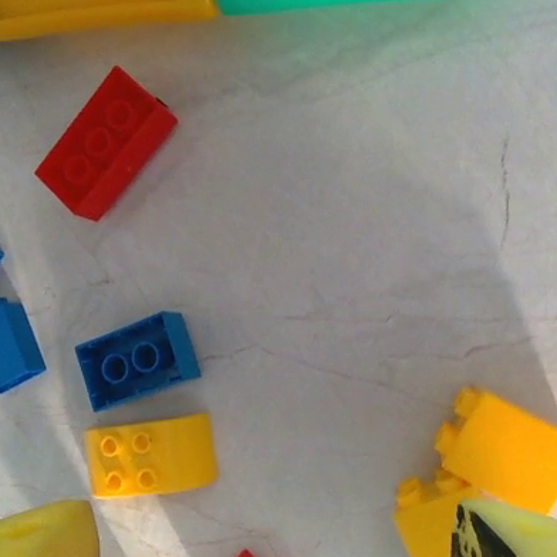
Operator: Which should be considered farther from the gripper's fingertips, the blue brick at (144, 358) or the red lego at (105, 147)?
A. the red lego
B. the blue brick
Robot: A.
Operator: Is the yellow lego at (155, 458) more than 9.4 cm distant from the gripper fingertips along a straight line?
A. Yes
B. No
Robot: A.
